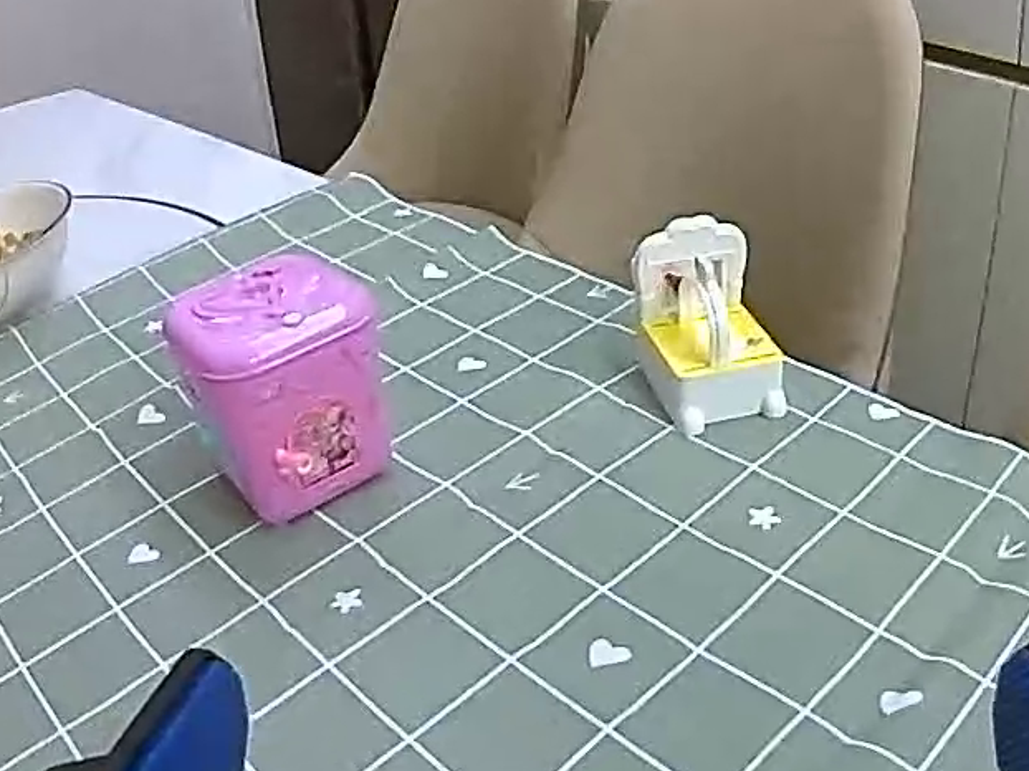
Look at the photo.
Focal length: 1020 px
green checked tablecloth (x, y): [459, 745]
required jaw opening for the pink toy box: 81 millimeters
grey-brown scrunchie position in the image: can't see any grey-brown scrunchie
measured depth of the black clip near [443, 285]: not in this picture
